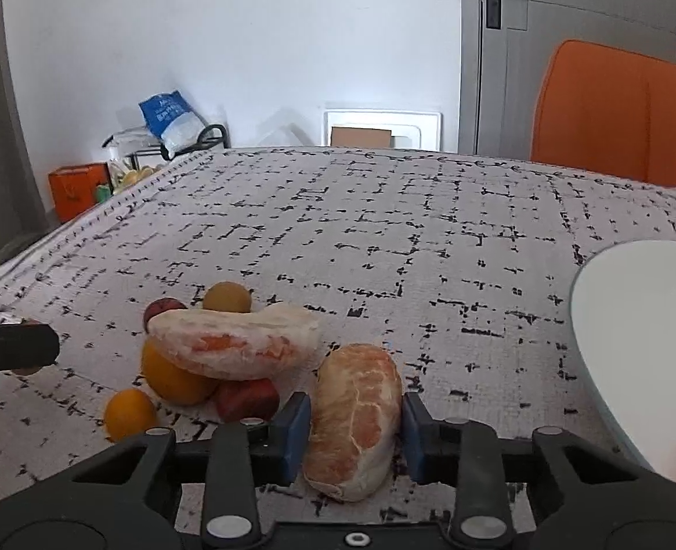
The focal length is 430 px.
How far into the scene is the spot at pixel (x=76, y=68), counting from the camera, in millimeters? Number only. 1834
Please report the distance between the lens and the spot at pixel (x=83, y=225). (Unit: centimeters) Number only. 35.7
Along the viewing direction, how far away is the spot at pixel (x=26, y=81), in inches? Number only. 77.1
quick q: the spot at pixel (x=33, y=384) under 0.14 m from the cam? no
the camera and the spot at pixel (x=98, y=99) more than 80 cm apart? yes
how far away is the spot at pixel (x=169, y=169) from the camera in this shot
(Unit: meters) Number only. 0.472
